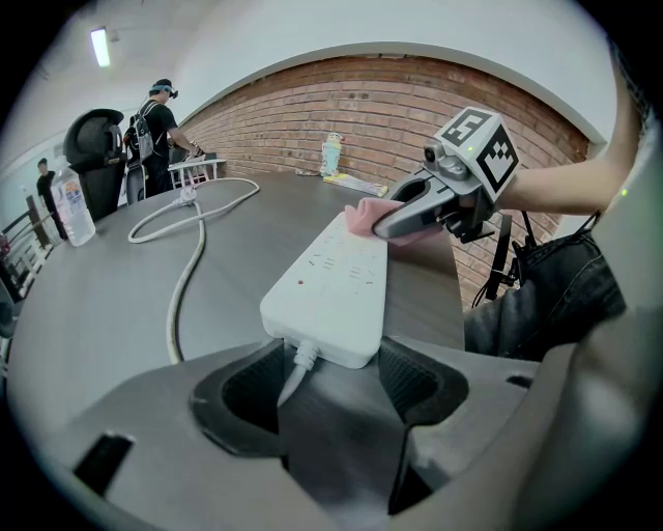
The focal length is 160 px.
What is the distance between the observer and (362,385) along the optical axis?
93mm

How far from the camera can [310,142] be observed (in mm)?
808

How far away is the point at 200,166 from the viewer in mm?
1230

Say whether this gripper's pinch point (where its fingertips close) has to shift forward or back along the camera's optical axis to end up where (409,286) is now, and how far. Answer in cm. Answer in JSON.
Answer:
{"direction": "forward", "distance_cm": 7.5}

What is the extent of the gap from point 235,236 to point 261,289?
4.49 inches

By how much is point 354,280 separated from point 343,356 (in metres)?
0.061

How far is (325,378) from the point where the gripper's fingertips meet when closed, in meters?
0.032

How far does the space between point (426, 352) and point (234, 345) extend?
12.2 centimetres

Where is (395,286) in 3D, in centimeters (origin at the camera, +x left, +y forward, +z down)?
(-7.7, 18.1, 2.8)

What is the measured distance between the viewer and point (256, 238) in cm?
21.1

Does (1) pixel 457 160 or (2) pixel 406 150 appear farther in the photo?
(2) pixel 406 150

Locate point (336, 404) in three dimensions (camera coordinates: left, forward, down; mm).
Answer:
(-3, 80, 90)

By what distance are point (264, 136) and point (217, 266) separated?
132.0 cm

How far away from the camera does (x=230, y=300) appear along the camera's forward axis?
0.414 feet

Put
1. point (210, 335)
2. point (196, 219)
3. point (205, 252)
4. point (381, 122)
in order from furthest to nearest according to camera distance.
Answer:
point (381, 122) → point (196, 219) → point (205, 252) → point (210, 335)

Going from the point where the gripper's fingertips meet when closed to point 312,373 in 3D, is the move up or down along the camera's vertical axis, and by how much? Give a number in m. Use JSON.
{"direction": "down", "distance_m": 0.022}

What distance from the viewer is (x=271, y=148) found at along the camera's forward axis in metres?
0.970

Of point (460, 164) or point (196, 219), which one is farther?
point (196, 219)

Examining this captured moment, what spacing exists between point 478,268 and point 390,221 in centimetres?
83.9

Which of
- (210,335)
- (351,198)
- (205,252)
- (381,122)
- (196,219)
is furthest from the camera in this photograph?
(381,122)

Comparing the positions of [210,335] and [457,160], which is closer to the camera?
[210,335]

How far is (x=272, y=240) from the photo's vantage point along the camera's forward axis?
0.214 m

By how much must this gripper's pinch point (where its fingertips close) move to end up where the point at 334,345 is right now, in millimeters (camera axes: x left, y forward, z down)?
(7, -21, -3)

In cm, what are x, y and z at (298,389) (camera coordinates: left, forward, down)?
(2.1, 8.5, 8.2)

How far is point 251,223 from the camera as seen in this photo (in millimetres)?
244

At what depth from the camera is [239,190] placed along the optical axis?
39.2 cm

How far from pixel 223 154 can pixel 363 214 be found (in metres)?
2.053
